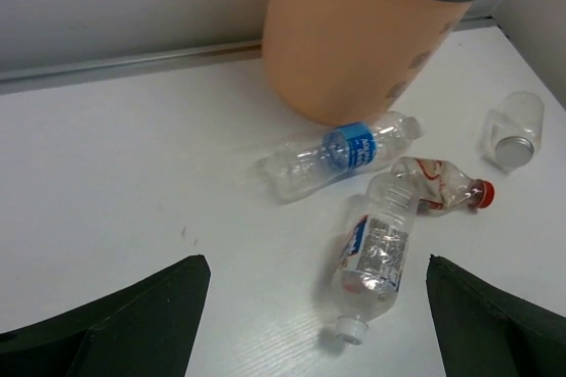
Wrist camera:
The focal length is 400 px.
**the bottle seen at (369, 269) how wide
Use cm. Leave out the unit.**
6.5

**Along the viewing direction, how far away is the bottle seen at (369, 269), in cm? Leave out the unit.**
40.4

